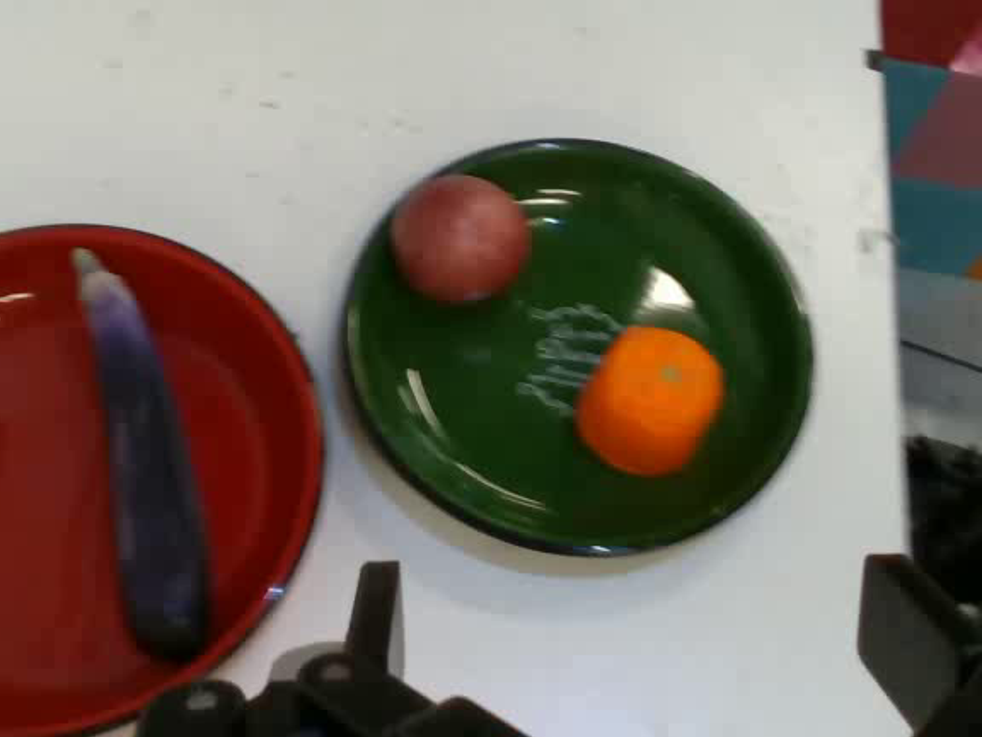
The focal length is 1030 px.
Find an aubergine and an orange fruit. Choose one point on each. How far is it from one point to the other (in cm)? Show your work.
Aubergine: pixel (149, 463), depth ≈ 44.7 cm
Orange fruit: pixel (650, 401), depth ≈ 45.1 cm
Difference in the image plane ≈ 21.9 cm
Depth difference = 45.1 - 44.7 = 0.4 cm
Distance = sqrt(difference in the image plane^2 + depth difference^2) = sqrt(21.9^2 + 0.4^2) = 21.9 cm
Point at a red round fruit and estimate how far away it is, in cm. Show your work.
Position in the image: (462, 236)
Opposite edges: (392, 251), (527, 224)
Size in the image = sqrt((527 - 392)^2 + (251 - 224)^2) = 138 px
Physical size ≈ 6.7 cm
Distance from the camera = focal length * physical size / size in the image = 1030 * 6.7 / 138 = 50.0 cm
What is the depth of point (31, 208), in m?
0.544
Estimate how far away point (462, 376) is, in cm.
50.0
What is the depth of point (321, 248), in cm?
53.8
